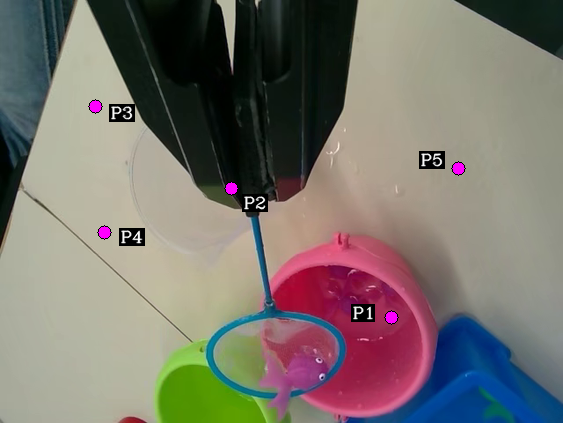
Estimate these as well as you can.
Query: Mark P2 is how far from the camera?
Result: 3.0 in.
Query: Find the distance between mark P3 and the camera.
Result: 13.5 in.
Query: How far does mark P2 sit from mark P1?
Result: 9.0 in.
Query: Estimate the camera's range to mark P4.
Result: 15.0 in.
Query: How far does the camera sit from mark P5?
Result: 9.7 in.
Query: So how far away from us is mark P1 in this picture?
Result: 10.5 in.
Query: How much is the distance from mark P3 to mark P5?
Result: 13.3 in.
